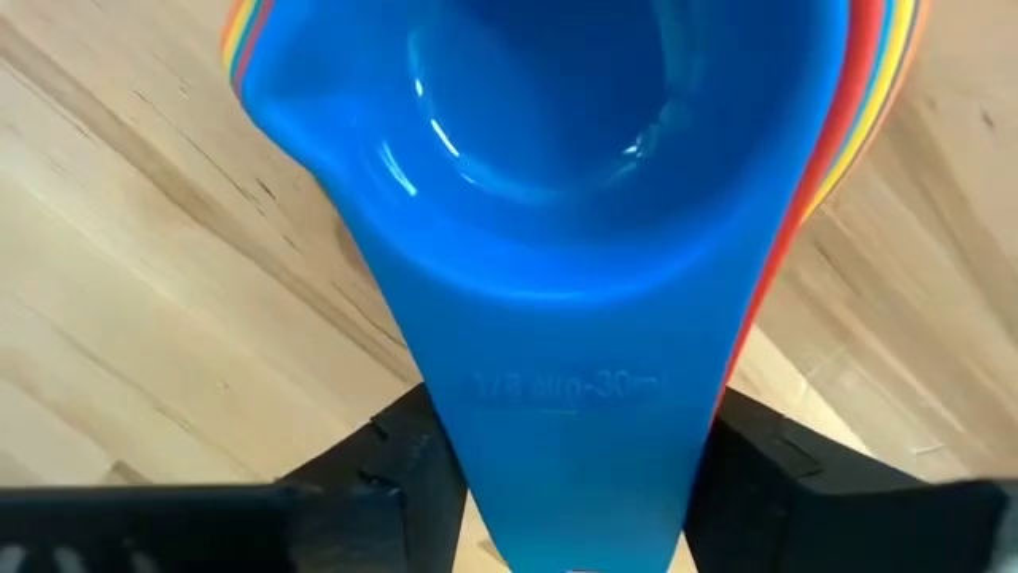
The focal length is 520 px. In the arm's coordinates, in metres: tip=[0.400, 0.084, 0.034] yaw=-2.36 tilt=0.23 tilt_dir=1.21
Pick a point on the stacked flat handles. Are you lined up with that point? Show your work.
Stacked flat handles: at (476, 462)
Going straight down, the gripper lands at: (568, 374)
Error right in the picture ≈ -0.010 m
Error up in the picture ≈ 0.007 m (measured in the arm's xy plane; from this camera angle, the point appears below the landing spot)
Picture right, in the arm's axes = (cos(yaw), sin(yaw)) = (cos(-2.36), sin(-2.36)) = (-0.710, -0.704)
Picture up, in the arm's axes = (-sin(yaw), cos(yaw)) = (0.704, -0.710)
Move = error right × picture right + error up × picture up = -0.010 × (-0.710, -0.704) + 0.007 × (0.704, -0.710) = (0.012, 0.002) m
Target = tip + move = (0.400, 0.084) + (0.012, 0.002) = (0.412, 0.086) m
Distance to move = √(0.012² + 0.002²) = 0.012 m
Lined up (within 0.02 m)? 0.012 < 0.02, so yes
